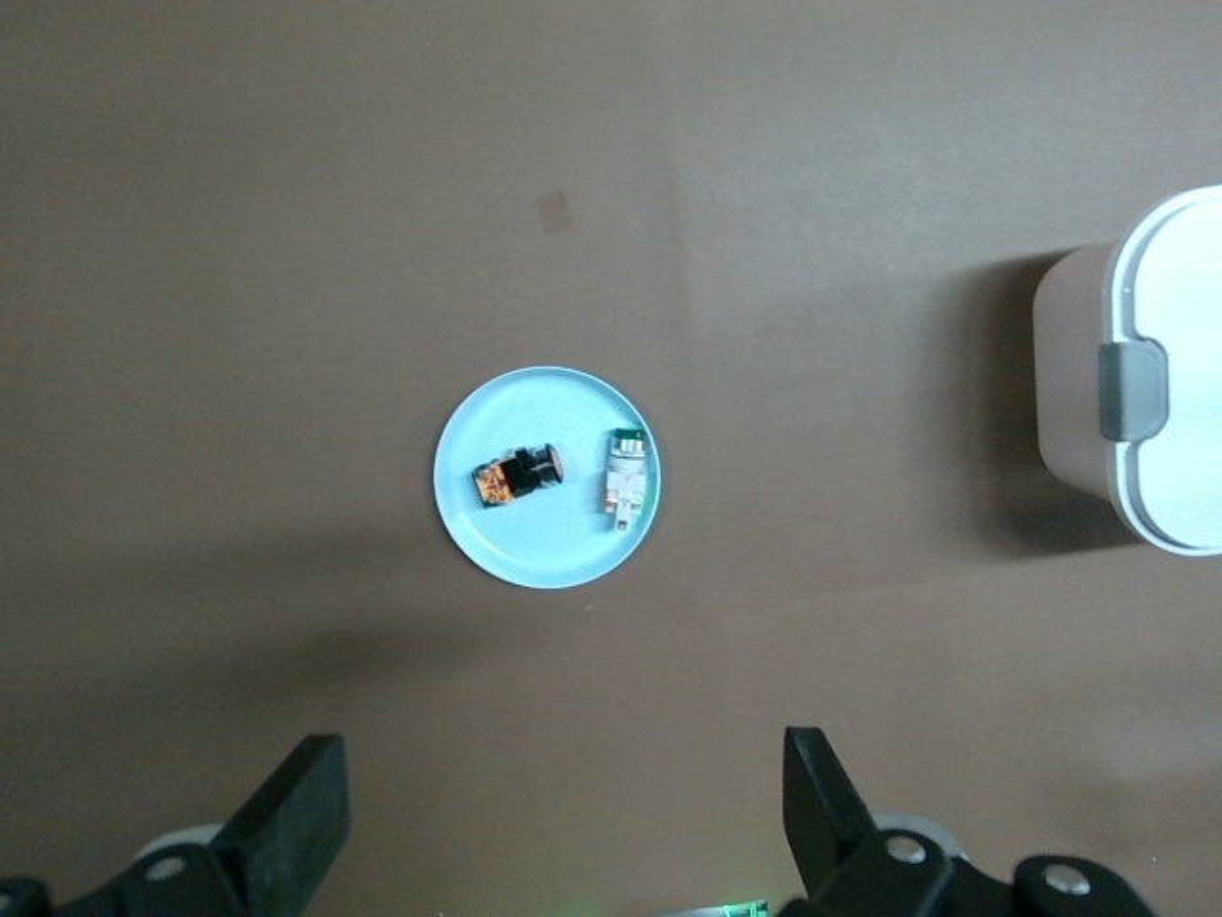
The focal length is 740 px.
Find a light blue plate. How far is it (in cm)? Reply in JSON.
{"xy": [543, 551], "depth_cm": 62.8}
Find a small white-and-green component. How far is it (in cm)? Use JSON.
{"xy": [623, 478], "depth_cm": 58.9}
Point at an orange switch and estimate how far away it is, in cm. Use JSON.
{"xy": [518, 474], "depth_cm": 59.1}
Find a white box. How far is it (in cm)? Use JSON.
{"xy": [1154, 411], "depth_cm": 47.1}
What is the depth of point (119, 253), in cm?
58.4
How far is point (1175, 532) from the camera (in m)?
0.48
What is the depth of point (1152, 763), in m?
0.68
